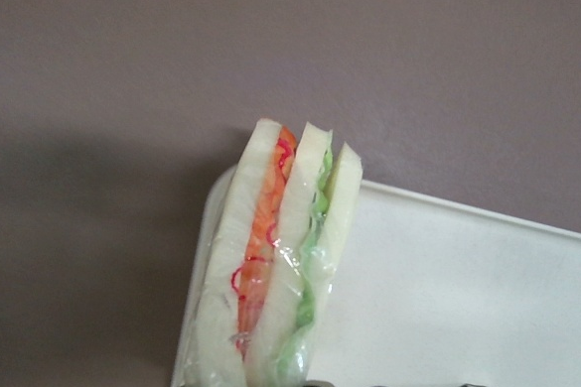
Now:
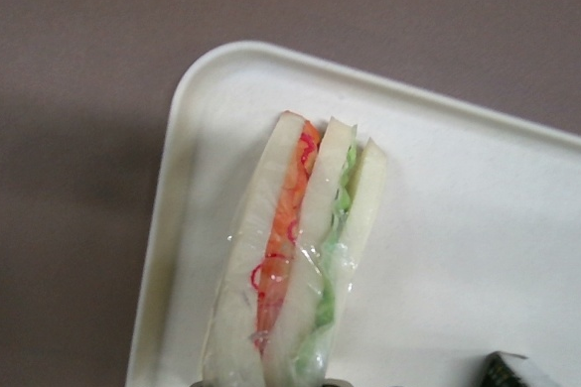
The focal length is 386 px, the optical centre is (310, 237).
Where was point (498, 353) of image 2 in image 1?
[467, 386]
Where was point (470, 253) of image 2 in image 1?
[441, 306]
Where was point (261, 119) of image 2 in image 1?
hidden
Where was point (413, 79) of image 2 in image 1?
[394, 173]
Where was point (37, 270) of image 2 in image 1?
[86, 331]
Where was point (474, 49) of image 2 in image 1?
[439, 150]
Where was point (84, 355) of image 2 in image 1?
out of view
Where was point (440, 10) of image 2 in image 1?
[413, 122]
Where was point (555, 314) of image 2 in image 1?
[510, 351]
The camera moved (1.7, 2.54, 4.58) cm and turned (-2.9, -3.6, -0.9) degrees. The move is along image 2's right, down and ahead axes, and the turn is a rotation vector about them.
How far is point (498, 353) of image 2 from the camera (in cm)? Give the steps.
Match in image 1: (467, 386)
Lens distortion: small
Without the rotation = (467, 386) rotated by (2.9, 3.6, 0.9) degrees = (491, 370)
Disparity in y = 370 - 353 = 17 px
Pixels from centre = 370 - 237 = 133 px
Depth = (focal length * move down - pixels from centre * move ahead) / disparity = (386 * 2.54 - 133 * 4.58) / 17 = (980.44 - 609.14) / 17 = 371.3 / 17 = 21.8 cm
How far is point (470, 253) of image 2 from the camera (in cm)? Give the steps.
Match in image 1: (441, 306)
Lens distortion: small
Without the rotation = (441, 306) rotated by (2.9, 3.6, 0.9) degrees = (467, 290)
Disparity in y = 290 - 253 = 37 px
Pixels from centre = 290 - 237 = 53 px
Depth = (focal length * move down - pixels from centre * move ahead) / disparity = (386 * 2.54 - 53 * 4.58) / 37 = (980.44 - 242.74) / 37 = 737.7 / 37 = 19.9 cm
